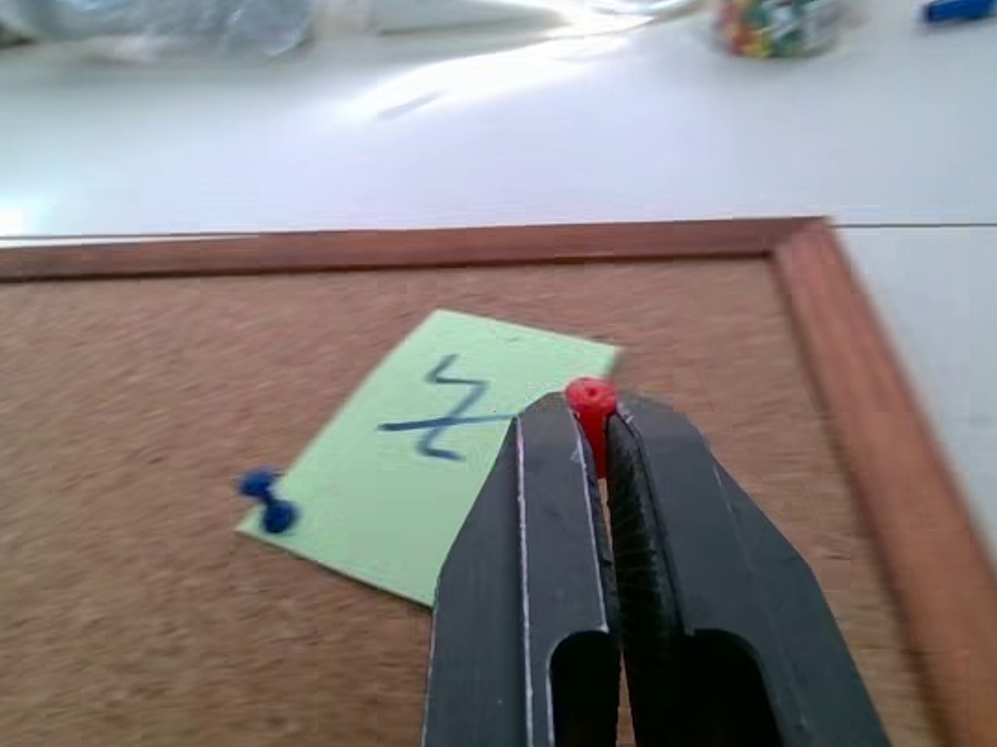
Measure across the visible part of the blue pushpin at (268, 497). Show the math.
Physical span ≈ 1.3 cm
Opposite edges: (251, 471), (289, 528)
Span in pixels = √((289 - 251)² + (528 - 471)²) = 69 px
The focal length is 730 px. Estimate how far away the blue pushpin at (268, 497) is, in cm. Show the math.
Distance = focal length · physical span / span in pixels = 730 · 1.3 / 69 = 13.8 cm
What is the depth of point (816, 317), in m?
0.172
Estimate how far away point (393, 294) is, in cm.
20.0
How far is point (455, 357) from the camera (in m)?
0.176
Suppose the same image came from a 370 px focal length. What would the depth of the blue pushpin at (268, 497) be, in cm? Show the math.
Distance = focal length · physical span / span in pixels = 370 · 1.3 / 69 = 7.0 cm
